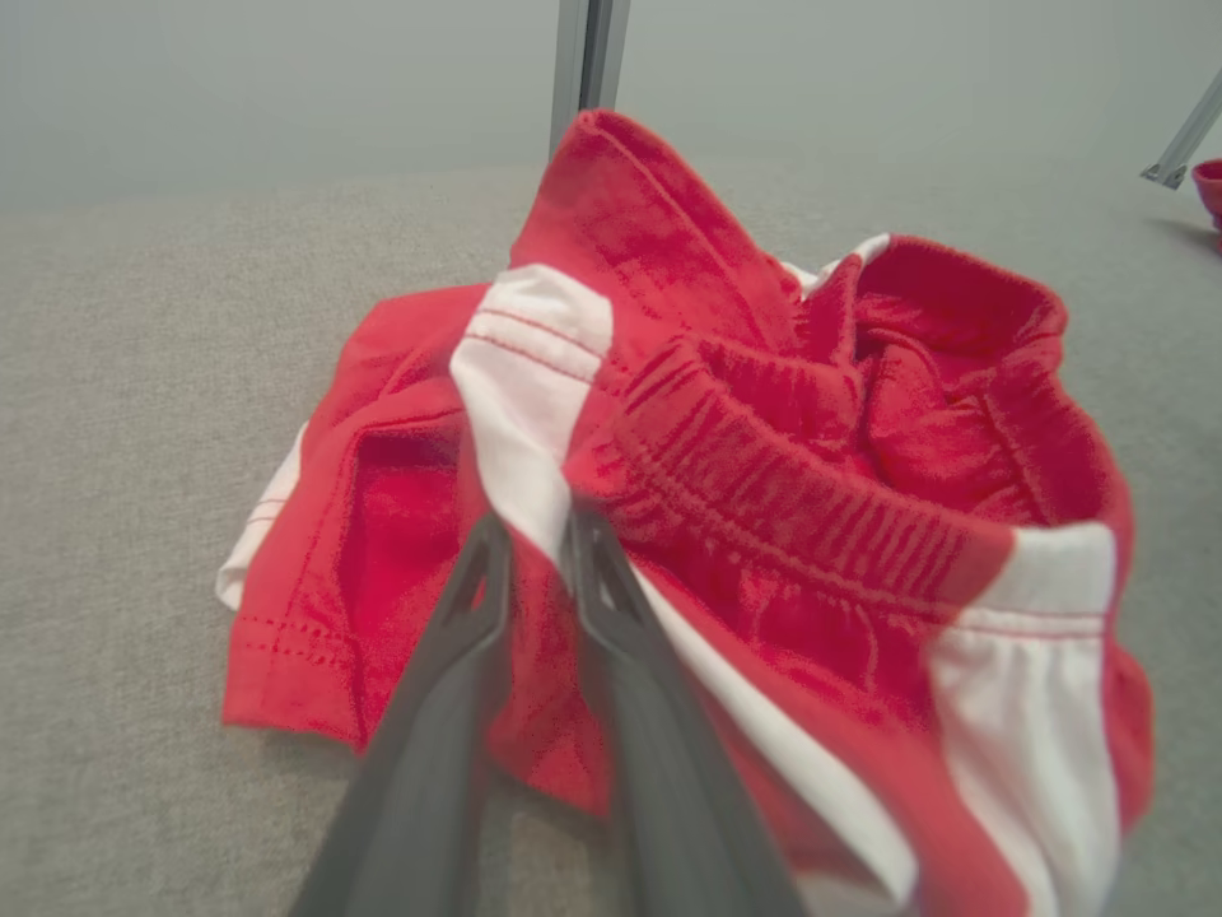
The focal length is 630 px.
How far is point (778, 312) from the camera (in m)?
0.14
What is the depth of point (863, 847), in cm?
8.0
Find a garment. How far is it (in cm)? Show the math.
Position in the image: (634, 326)
Edge pixels: (331, 388), (1117, 643)
Size in the image = √((1117 − 331)² + (643 − 388)²) = 826 px
Real size ≈ 16.0 cm
Depth = focal length × real size / size in the image = 630 × 16.0 / 826 = 12.2 cm
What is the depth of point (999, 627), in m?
0.09
